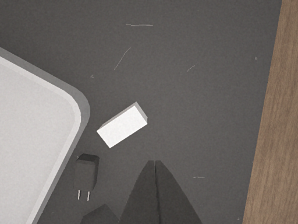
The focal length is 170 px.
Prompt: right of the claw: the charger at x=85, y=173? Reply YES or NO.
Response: NO.

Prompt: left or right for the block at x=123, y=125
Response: Left.

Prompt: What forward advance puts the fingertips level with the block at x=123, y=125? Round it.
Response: 0.08 metres.

